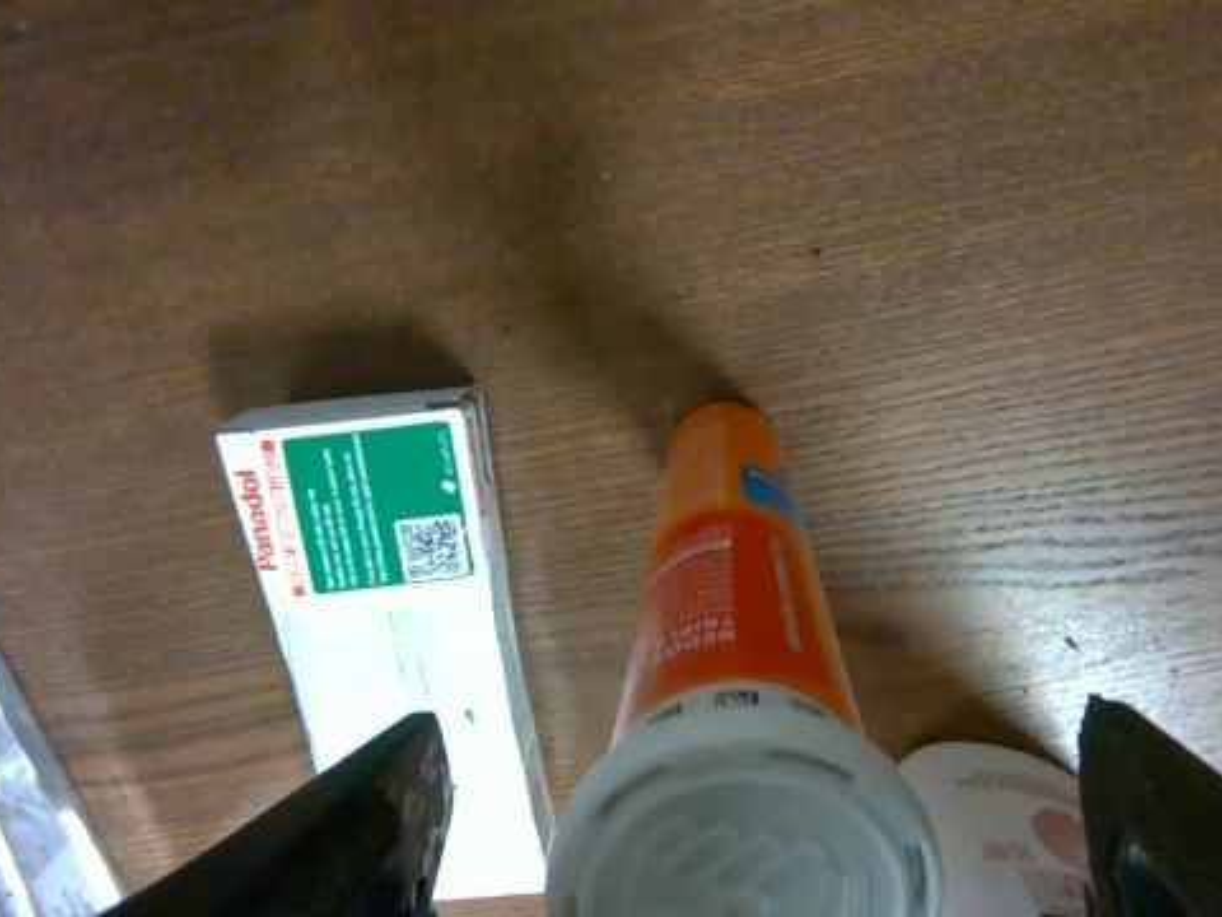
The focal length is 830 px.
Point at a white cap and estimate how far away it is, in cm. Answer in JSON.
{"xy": [747, 816], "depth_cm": 6.7}
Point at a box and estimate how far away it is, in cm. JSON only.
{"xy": [362, 475], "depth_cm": 17.0}
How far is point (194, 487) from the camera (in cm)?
20.0
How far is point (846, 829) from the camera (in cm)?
6.7
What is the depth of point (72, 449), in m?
0.197
